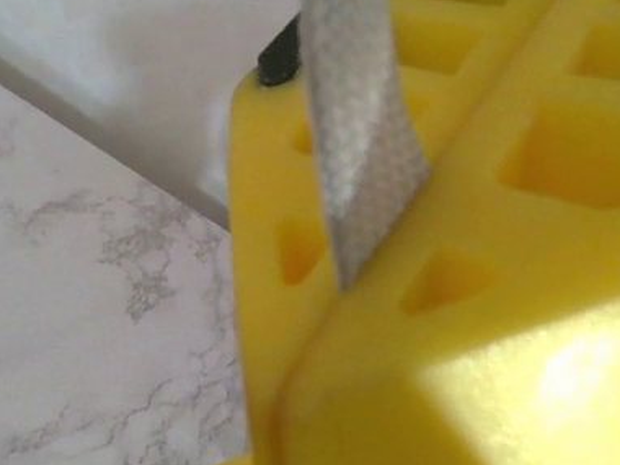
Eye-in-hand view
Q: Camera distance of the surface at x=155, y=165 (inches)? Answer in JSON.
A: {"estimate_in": 25}
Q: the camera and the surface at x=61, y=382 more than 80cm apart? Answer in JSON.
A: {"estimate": false}
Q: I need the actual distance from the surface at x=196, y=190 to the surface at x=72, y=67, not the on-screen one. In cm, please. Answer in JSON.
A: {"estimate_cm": 16}
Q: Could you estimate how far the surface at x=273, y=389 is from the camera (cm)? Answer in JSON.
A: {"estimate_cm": 4}
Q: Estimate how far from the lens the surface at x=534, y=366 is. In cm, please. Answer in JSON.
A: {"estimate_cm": 4}
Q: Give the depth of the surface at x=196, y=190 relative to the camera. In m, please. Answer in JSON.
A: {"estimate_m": 0.65}
